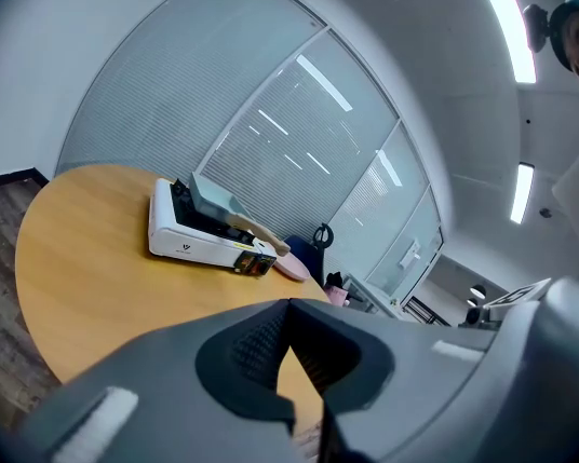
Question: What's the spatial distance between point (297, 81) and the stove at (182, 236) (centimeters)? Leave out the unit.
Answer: 119.7

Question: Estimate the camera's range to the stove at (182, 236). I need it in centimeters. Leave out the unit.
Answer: 26.1

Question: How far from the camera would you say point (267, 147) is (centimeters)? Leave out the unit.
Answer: 98.0

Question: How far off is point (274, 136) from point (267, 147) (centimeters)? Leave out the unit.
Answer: 8.9

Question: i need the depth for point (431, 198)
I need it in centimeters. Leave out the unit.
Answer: 183.6

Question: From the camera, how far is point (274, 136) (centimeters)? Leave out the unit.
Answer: 96.6

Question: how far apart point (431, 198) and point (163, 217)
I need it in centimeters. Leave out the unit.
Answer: 277.7

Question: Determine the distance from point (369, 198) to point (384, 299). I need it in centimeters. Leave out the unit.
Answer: 110.5

